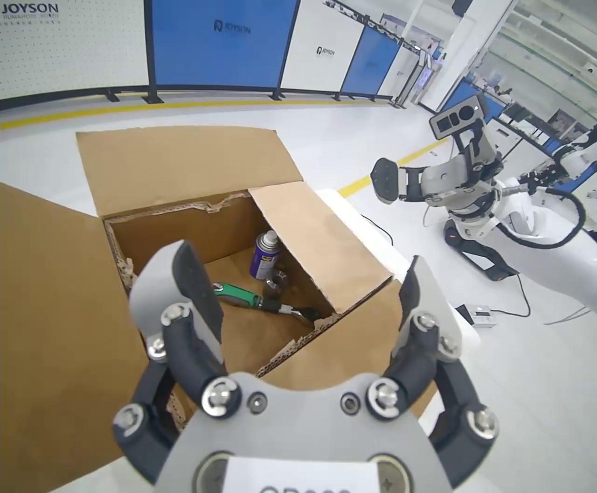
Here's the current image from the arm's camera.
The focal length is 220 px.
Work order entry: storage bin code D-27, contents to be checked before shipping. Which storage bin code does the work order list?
D-27
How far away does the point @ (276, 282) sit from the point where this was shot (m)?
0.40m or so.
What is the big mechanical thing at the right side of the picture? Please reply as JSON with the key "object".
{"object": "robot arm"}
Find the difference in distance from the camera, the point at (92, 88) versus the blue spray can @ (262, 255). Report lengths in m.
About 1.10m.
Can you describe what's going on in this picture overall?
A two-fingered gripper is poised above an open cardboard box with a few items inside, in a bright workshop or lab space. Another robot arm stands to the right, and blue and white panels line the background.
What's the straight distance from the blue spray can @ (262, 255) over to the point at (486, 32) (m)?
~6.19m
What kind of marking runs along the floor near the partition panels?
A yellow stripe
